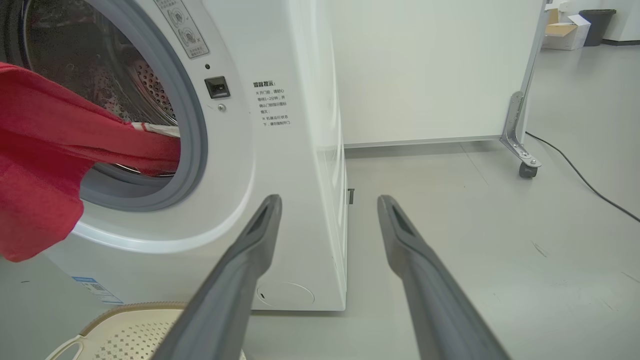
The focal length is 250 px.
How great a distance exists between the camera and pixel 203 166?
31.3 centimetres

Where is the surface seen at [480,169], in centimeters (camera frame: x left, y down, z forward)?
(-54.4, -3.4, 82.3)

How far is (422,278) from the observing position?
6.7 centimetres

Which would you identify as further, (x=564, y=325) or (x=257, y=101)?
(x=564, y=325)

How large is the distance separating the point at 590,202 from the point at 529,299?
0.41 metres

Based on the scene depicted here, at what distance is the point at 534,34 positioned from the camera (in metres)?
0.65

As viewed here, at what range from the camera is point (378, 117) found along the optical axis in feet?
2.82

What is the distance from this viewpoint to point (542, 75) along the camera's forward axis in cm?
149.7

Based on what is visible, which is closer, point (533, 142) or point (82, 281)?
point (82, 281)

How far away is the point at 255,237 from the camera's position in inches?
3.21

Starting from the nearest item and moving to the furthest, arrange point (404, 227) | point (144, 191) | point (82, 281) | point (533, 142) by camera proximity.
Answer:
point (404, 227), point (144, 191), point (82, 281), point (533, 142)

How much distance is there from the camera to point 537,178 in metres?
0.74

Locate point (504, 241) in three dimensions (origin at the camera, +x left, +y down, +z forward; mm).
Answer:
(-444, 150, 580)

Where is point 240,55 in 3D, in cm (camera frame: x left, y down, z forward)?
(7.0, -10.9, 21.6)

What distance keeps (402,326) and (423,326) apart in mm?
480

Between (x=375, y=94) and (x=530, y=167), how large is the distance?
20.40 inches

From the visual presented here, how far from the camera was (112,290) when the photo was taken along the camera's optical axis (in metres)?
0.50

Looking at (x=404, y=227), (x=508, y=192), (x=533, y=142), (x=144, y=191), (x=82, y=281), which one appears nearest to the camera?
(x=404, y=227)

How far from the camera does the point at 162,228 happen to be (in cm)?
39.4

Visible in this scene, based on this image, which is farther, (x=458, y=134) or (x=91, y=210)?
(x=458, y=134)

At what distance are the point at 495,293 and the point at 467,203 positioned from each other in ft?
0.92

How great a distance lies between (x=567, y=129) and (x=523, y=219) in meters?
0.65

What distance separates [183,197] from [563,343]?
66.0 centimetres
